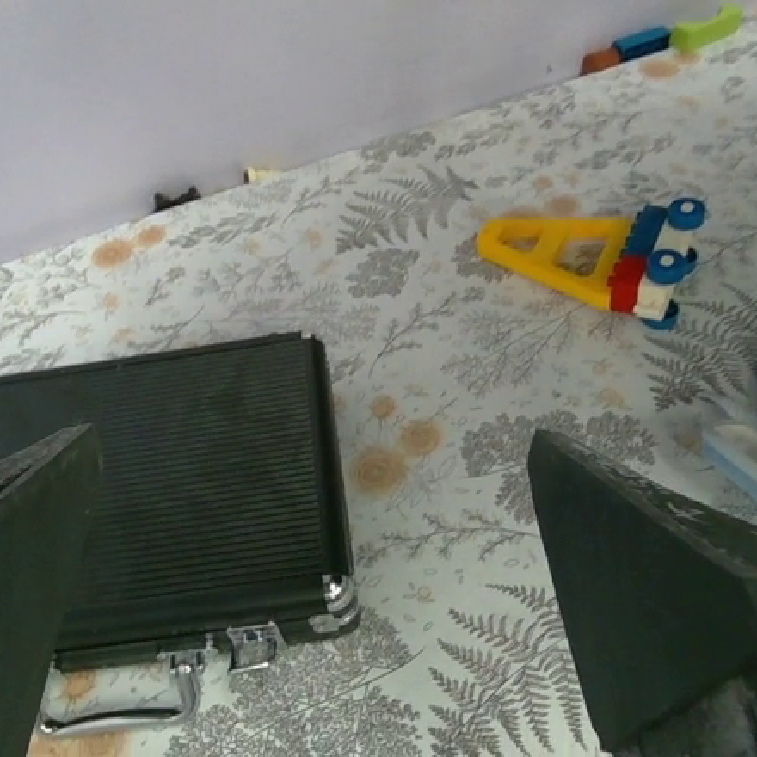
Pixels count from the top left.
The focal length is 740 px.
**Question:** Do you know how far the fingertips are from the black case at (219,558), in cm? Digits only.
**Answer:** 29.5

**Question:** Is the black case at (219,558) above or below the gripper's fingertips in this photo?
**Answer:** below

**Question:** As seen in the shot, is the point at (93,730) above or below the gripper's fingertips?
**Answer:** below

